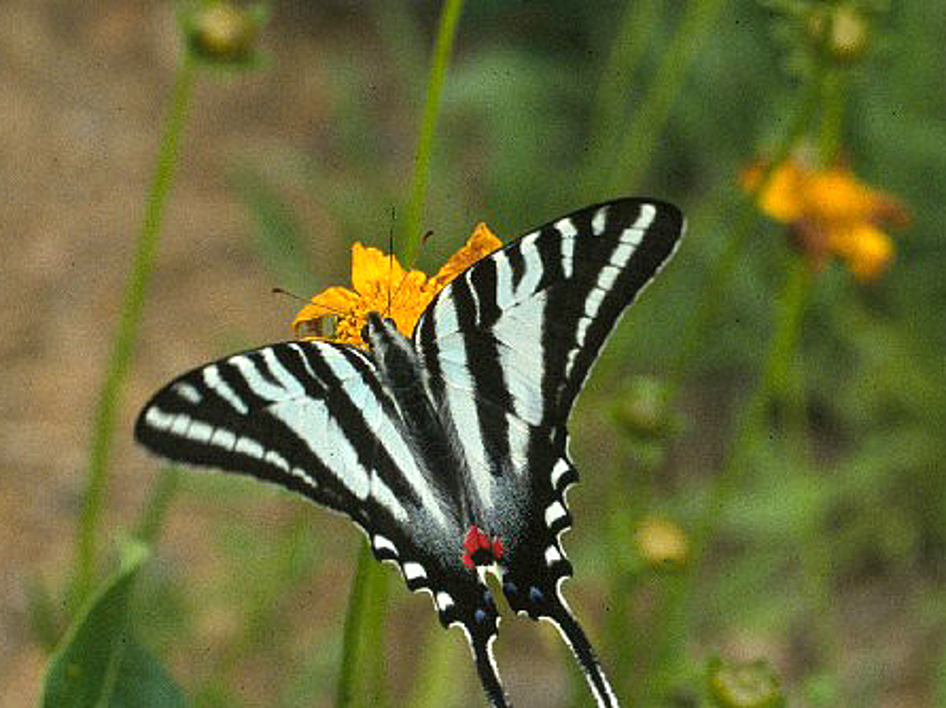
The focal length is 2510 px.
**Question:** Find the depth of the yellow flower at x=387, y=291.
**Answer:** about 13 inches

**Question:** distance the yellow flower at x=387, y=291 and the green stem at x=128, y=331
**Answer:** about 2 inches

